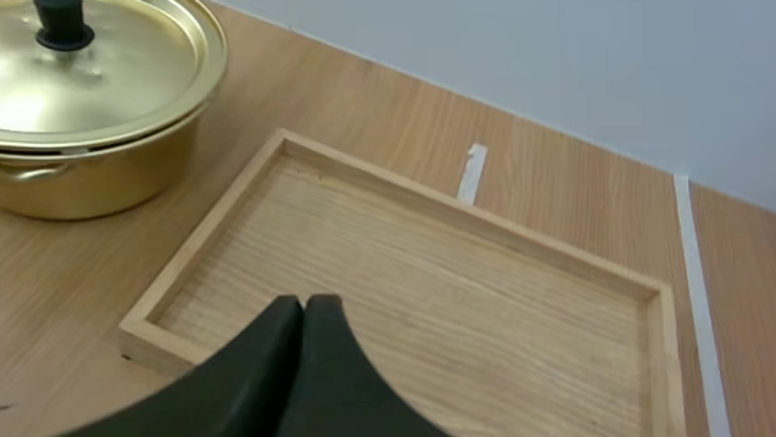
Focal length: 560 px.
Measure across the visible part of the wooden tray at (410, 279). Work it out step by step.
Actual size ≈ 26.1 cm
Opposite edges: (189, 238), (685, 426)
Size in the image = √((685 − 189)² + (426 − 238)²) = 530 px
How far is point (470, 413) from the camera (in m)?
0.267
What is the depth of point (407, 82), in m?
0.468
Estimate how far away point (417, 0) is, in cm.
43.6
